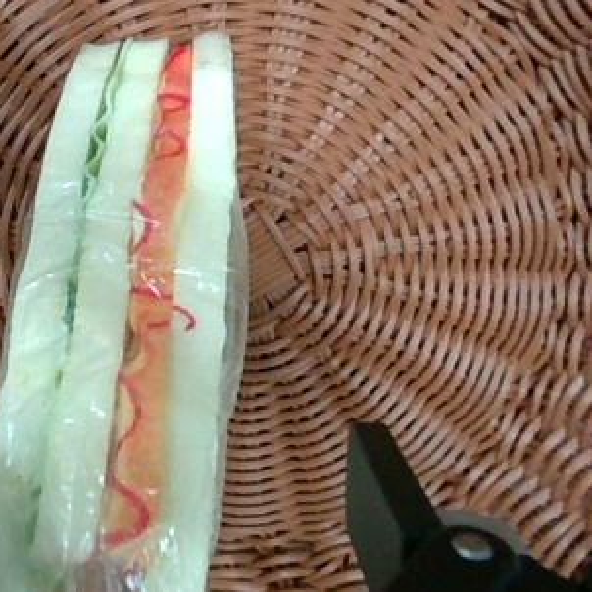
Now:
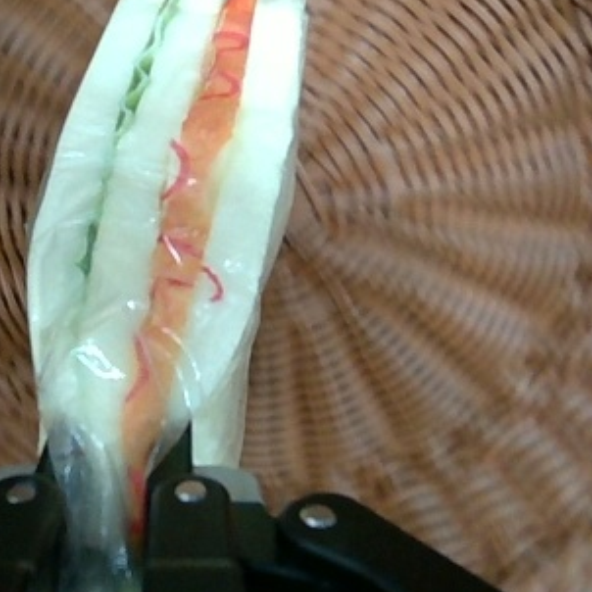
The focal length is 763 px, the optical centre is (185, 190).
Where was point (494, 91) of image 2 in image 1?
[463, 148]
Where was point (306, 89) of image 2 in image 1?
[280, 152]
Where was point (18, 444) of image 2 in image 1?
hidden
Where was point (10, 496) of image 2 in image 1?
on the gripper
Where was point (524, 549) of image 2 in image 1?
hidden
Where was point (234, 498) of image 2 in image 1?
on the gripper
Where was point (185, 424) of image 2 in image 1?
moved
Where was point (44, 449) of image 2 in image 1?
on the gripper
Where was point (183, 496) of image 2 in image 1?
on the gripper
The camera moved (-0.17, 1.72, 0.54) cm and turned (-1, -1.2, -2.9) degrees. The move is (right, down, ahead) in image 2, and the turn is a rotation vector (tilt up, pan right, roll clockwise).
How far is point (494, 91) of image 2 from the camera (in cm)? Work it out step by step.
Same point in image 1: (463, 148)
Lens distortion: small
Corrected for the turn = (463, 148) rotated by (1, 1.2, 2.9) degrees = (484, 149)
Disparity in y = 149 - 91 = 58 px
Pixels from centre = 149 - 190 = -41 px
Depth = (focal length · move down - pixels from centre · move ahead) / disparity = (763 · 1.72 - (-41) · 0.54) / 58 = (1312.36 - (-22.14)) / 58 = 1334.5 / 58 = 23.0 cm
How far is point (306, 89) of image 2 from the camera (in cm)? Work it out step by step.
Same point in image 1: (280, 152)
Lens distortion: small
Corrected for the turn = (280, 152) rotated by (1, 1.2, 2.9) degrees = (299, 144)
Disparity in y = 144 - 89 = 55 px
Pixels from centre = 144 - 190 = -46 px
Depth = (focal length · move down - pixels from centre · move ahead) / disparity = (763 · 1.72 - (-46) · 0.54) / 55 = (1312.36 - (-24.84)) / 55 = 1337.2 / 55 = 24.3 cm
